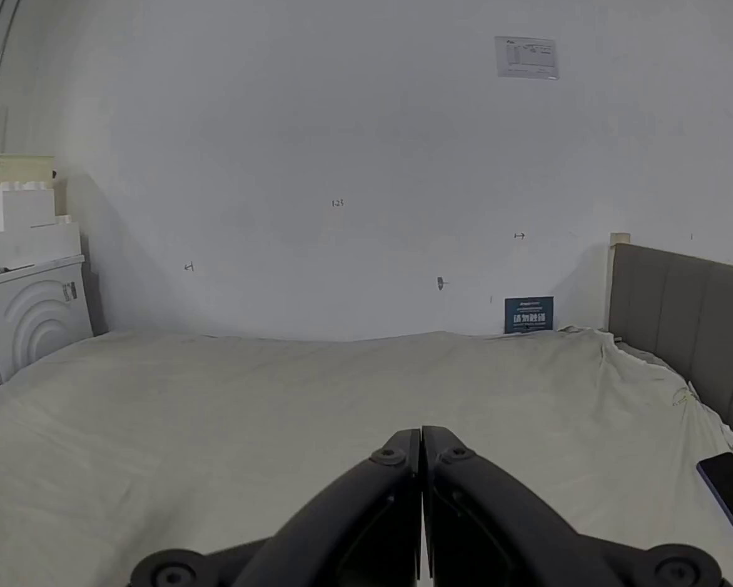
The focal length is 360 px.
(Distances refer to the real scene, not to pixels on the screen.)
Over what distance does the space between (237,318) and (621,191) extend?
59.15 inches

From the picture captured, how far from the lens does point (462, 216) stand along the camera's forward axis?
1119 millimetres

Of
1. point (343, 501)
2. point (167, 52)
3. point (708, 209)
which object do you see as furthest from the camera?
point (167, 52)

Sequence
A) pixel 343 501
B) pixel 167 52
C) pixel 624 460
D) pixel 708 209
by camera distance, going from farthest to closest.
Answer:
1. pixel 167 52
2. pixel 708 209
3. pixel 624 460
4. pixel 343 501

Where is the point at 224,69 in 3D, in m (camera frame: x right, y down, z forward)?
(-0.591, -0.850, 1.155)

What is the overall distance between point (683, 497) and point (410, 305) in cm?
98.1

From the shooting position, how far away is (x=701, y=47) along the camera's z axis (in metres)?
0.750

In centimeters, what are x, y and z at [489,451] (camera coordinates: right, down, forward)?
(20.2, 27.6, 55.0)

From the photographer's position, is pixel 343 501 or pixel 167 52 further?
pixel 167 52

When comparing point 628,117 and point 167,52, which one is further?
point 167,52

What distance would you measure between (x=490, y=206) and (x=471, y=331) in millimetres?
434

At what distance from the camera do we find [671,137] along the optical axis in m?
0.894

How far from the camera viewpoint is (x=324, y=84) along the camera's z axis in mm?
1105

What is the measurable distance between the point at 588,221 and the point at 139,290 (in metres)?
1.850

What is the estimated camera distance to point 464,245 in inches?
44.81

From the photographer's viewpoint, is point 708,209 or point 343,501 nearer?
point 343,501

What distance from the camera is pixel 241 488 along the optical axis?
0.510 metres

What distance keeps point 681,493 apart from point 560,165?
103.6 cm

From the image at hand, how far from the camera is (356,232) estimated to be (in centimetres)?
119.4

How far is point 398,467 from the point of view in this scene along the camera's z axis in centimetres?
8.2

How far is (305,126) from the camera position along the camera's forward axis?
1148 millimetres

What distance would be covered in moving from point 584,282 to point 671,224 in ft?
1.441

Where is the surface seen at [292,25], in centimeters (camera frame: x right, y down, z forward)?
(-32.2, -98.5, 107.3)
